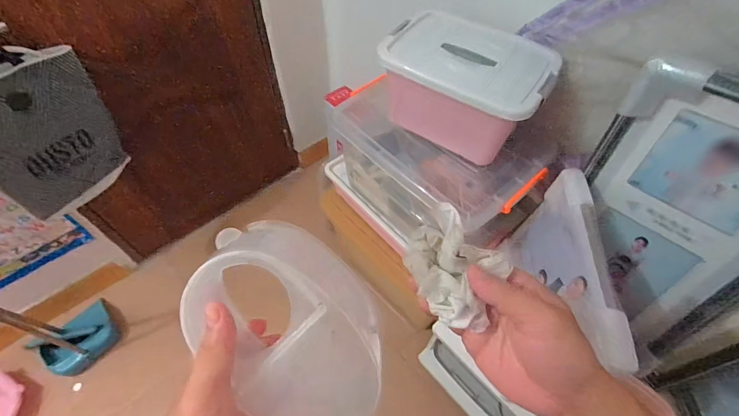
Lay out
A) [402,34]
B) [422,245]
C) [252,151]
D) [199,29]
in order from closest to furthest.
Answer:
[422,245] < [402,34] < [199,29] < [252,151]

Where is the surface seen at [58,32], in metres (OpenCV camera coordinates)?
(-0.833, -0.468, 0.931)

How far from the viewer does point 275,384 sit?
0.761ft

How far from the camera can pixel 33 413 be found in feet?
4.037

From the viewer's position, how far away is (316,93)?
1581 millimetres

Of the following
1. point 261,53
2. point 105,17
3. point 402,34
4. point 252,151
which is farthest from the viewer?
point 252,151

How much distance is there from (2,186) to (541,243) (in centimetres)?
144.3

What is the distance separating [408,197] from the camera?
0.910 m

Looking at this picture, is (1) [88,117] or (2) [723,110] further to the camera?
(1) [88,117]

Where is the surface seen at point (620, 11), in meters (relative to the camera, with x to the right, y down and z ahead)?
(0.457, -0.360, 0.659)

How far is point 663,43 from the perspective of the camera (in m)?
0.699

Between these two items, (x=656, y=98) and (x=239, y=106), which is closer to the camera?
(x=656, y=98)

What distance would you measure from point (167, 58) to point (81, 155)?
41.9 cm

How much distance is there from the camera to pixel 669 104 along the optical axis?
624 mm

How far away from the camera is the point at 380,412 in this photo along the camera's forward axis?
144.3 cm

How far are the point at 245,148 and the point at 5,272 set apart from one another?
919 millimetres

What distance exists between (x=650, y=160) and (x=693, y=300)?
305 millimetres

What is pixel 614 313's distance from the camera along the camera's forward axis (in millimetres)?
593

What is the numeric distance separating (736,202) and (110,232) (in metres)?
1.762

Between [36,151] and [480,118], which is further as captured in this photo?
[36,151]

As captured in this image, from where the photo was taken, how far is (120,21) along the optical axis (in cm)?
103.9

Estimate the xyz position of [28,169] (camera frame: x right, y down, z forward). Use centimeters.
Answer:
(-96.1, -11.0, 98.4)

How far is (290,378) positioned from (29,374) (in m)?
1.637
